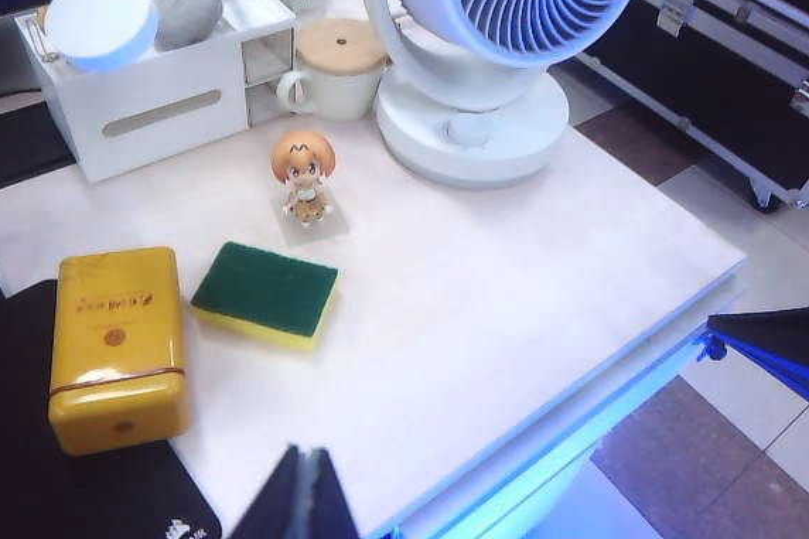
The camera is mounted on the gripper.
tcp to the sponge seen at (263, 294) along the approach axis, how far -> 354 millimetres forward.
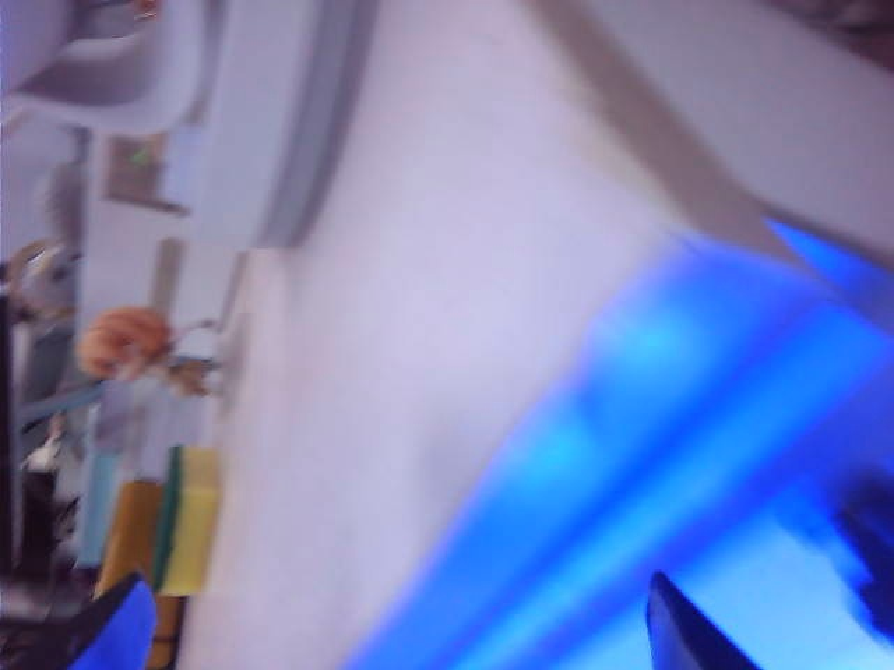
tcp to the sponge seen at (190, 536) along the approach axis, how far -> 216 millimetres forward.
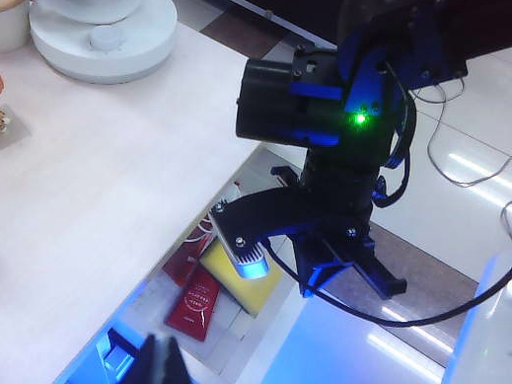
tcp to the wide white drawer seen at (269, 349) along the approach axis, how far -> 238 millimetres forward.
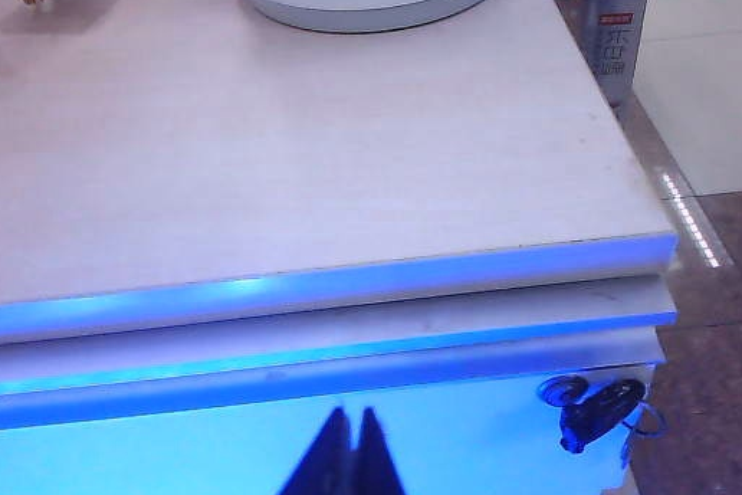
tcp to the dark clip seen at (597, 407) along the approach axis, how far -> 133 millimetres forward.
